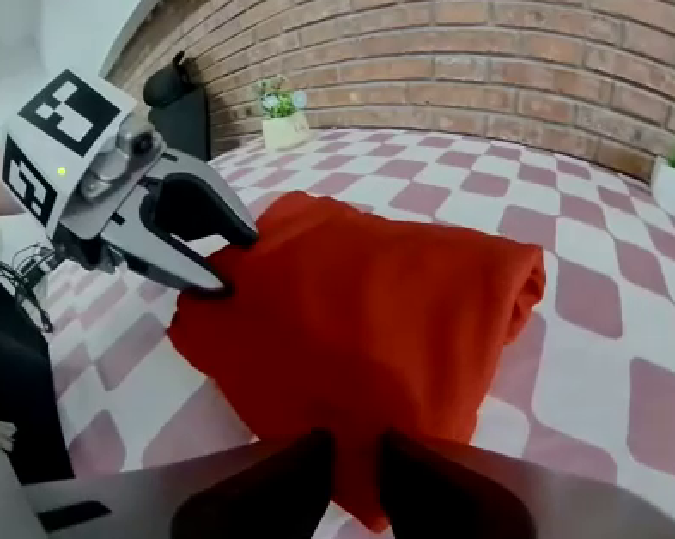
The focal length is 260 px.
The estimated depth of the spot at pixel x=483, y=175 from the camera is 0.364 meters.
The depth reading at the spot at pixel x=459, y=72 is 0.463 meters.
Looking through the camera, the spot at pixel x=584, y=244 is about 0.215 meters away.
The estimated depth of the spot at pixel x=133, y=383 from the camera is 0.189 meters.
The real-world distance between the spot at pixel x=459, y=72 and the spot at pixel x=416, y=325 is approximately 0.607 meters.
